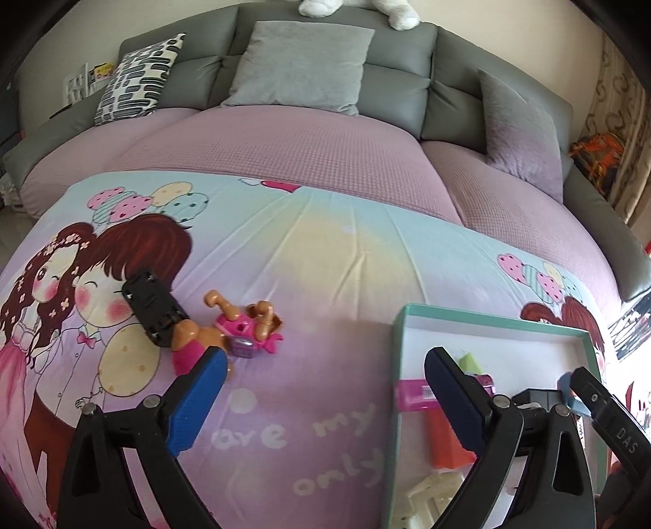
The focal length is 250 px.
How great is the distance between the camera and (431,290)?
22.1 centimetres

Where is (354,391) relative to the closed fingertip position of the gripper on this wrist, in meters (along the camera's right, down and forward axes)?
(0.021, 0.042, 0.030)

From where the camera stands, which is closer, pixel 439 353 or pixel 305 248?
pixel 439 353

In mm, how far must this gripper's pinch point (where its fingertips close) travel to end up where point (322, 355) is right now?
47

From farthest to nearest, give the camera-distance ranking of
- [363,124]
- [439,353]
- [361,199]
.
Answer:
[363,124] → [361,199] → [439,353]

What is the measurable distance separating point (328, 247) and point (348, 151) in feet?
0.900

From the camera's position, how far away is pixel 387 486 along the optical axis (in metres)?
0.110

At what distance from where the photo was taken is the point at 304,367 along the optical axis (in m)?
0.167

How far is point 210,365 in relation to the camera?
0.304ft

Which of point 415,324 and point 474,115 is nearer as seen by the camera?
point 415,324

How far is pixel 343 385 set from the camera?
162mm

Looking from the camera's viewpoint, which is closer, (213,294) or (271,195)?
(213,294)

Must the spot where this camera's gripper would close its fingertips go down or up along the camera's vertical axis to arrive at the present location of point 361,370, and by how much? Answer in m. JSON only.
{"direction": "down", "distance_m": 0.030}

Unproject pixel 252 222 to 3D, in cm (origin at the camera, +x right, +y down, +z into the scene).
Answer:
(-7.4, -5.9, 24.6)

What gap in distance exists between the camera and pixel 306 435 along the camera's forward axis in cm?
13.8

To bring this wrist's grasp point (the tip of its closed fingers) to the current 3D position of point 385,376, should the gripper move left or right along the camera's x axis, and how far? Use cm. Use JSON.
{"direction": "right", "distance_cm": 4.5}

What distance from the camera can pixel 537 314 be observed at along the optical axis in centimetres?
21.9

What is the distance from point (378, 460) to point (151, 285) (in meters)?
0.206

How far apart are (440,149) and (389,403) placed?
755 mm

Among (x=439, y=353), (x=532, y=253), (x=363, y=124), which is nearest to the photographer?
(x=439, y=353)

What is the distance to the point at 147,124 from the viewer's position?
1.745 ft

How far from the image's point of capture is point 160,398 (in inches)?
2.60

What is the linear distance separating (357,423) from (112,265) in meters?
0.261

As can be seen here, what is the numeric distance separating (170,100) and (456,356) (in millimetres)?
1145

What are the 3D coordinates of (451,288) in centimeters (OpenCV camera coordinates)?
(12.6, 0.8, 22.6)

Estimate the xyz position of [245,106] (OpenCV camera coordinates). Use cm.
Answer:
(-22.4, -49.0, 55.6)

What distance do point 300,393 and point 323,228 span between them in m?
0.165
